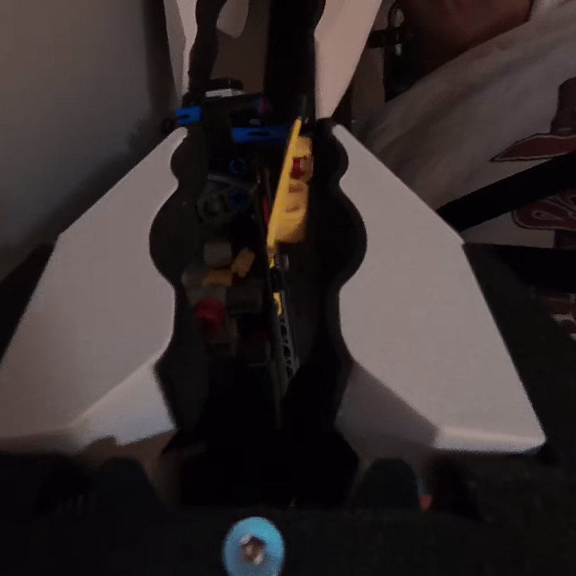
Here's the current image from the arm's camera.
* **measured depth of the model near 246,249:** 137 millimetres
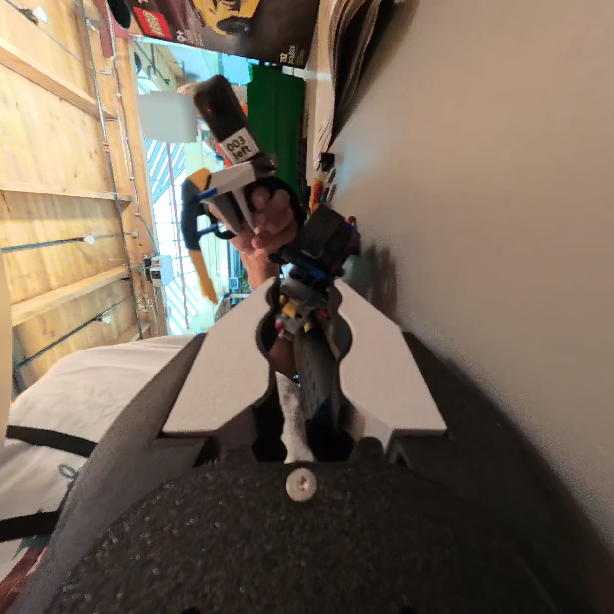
* **measured depth of the spot at 353,19:** 155 millimetres
